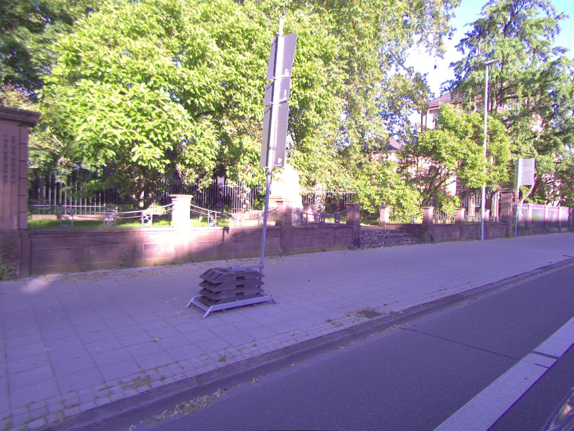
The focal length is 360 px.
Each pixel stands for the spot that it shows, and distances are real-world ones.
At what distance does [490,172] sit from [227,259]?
15.9 metres

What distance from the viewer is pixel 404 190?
1917 centimetres

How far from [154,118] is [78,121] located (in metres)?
1.39

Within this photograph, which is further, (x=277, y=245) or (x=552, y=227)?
(x=552, y=227)

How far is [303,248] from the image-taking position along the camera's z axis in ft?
33.8

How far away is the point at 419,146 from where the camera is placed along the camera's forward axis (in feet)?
60.6

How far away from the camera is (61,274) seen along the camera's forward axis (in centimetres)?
638

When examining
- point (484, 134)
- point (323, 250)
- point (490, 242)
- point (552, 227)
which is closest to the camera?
point (323, 250)

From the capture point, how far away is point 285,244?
387 inches

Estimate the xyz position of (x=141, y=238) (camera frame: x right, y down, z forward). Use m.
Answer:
(-3.00, 0.46, 7.48)

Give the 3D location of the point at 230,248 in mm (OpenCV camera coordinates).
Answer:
(-1372, 765, 8789)

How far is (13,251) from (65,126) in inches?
84.7

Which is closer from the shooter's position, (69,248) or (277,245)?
(69,248)

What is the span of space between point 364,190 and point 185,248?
13329 mm

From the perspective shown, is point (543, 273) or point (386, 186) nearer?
point (543, 273)

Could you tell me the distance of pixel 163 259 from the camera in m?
7.76

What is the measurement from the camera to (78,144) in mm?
5802

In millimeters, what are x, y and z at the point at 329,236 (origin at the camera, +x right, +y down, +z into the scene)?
(1310, 618, 10973)

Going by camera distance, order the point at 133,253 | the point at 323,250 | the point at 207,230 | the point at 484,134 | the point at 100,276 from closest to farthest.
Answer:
the point at 100,276 < the point at 133,253 < the point at 207,230 < the point at 323,250 < the point at 484,134

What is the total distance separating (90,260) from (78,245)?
0.35 m

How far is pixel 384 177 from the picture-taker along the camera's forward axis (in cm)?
1963

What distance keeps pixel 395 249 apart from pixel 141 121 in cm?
890

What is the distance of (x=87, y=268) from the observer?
6851mm
